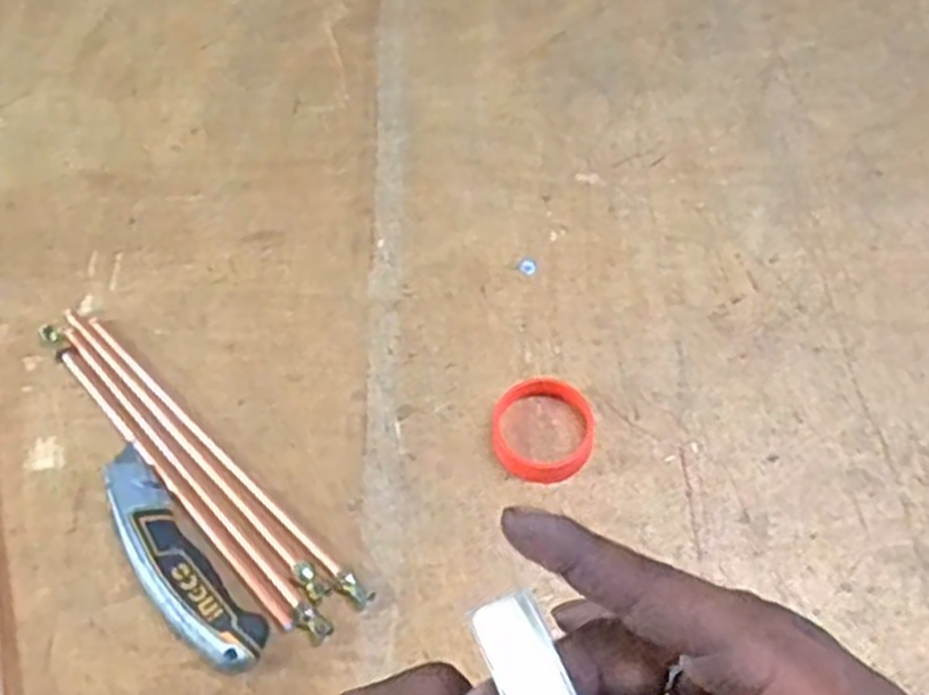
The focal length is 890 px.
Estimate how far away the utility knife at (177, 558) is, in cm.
56.0
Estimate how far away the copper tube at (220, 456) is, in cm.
60.5
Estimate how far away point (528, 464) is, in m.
0.587
